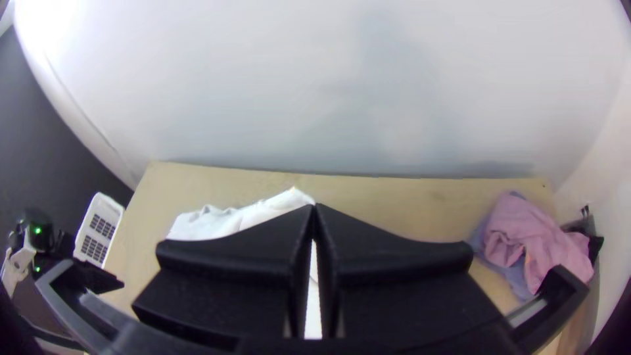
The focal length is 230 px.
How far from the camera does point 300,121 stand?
434 mm

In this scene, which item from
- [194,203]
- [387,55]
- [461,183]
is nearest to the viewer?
[387,55]

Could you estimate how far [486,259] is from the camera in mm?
259

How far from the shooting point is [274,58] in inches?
13.17

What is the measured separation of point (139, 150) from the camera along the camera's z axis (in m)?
0.68

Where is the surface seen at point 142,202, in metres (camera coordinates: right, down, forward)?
(-0.562, 0.167, 0.561)

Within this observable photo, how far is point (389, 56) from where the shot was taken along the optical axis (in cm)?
29.7

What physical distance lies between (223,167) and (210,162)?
0.279 ft

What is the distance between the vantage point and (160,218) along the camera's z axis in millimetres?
501

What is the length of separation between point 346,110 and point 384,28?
0.17 metres

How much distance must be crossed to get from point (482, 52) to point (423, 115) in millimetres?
157

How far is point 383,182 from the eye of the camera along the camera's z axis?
0.43 m

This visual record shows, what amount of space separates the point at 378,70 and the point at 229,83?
0.27 metres

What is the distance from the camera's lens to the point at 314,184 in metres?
0.47

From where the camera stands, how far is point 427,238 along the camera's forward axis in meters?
0.34

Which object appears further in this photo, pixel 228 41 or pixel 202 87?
pixel 202 87

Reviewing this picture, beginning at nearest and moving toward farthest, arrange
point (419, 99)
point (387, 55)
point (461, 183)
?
point (387, 55) → point (419, 99) → point (461, 183)

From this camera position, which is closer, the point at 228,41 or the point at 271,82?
the point at 228,41

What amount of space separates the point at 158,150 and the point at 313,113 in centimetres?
58.1

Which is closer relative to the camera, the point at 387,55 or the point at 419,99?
the point at 387,55

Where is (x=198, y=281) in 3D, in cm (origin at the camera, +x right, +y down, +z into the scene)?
(-2.4, 2.7, 3.6)

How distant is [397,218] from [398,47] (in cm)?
28.7

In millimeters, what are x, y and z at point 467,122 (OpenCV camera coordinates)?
(282, -53, 352)
